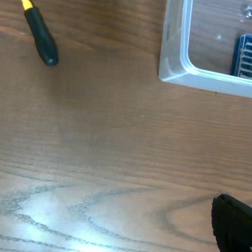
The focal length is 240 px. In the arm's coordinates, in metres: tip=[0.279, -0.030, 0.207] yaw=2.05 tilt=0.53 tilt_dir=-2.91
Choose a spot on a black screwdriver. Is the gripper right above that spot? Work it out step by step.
Black screwdriver: pixel (40, 31)
Going straight down, the gripper lands at: (74, 157)
Gap right in the picture ~ -0.045 m
Gap up in the picture ~ 0.162 m
Picture right, in the arm's axes = (cos(yaw), sin(yaw)) = (cos(2.05), sin(2.05)) = (-0.461, 0.887)
Picture up, in the arm's axes = (-sin(yaw), cos(yaw)) = (-0.887, -0.461)
Move = gap right * picture right + gap up * picture up = -0.045 * (-0.461, 0.887) + 0.162 * (-0.887, -0.461) = (-0.123, -0.115) m
Target = tip + move = (0.279, -0.030) + (-0.123, -0.115) = (0.156, -0.145) m
Distance to move = sqrt((-0.123)**2 + (-0.115)**2) = 0.168 m
Lined up (within 0.02 m)? 0.168 >= 0.02, so no
